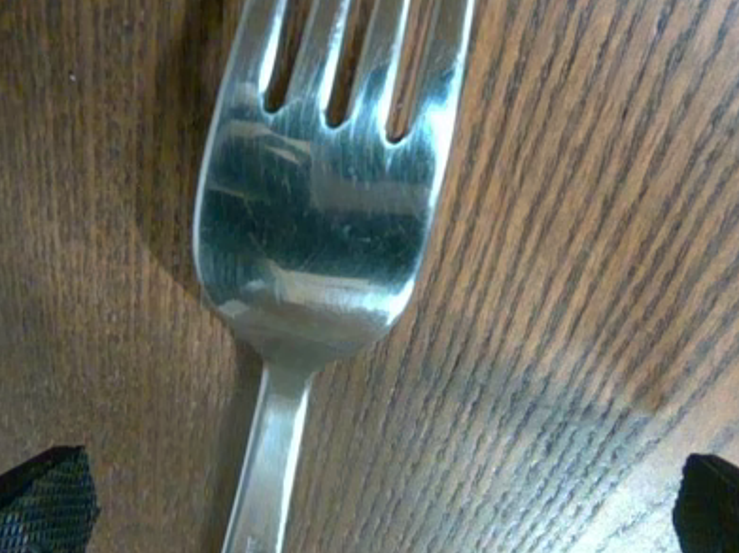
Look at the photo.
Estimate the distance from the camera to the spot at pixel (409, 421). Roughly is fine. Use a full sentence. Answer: Looking through the camera, the spot at pixel (409, 421) is about 11 cm away.
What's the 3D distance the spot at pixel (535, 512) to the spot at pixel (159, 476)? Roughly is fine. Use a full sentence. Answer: The real-world distance between the spot at pixel (535, 512) and the spot at pixel (159, 476) is approximately 7 cm.
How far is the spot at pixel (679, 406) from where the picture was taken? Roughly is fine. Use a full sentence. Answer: In camera coordinates, the spot at pixel (679, 406) has a depth of 10 cm.
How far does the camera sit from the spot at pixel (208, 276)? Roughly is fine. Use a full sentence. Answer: The z-distance from the camera to the spot at pixel (208, 276) is 9 cm.
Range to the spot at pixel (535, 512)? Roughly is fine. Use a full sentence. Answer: The spot at pixel (535, 512) has a depth from the camera of 12 cm.
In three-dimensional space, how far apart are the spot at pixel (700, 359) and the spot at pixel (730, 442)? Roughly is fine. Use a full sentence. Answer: The straight-line distance between the spot at pixel (700, 359) and the spot at pixel (730, 442) is 2 cm.
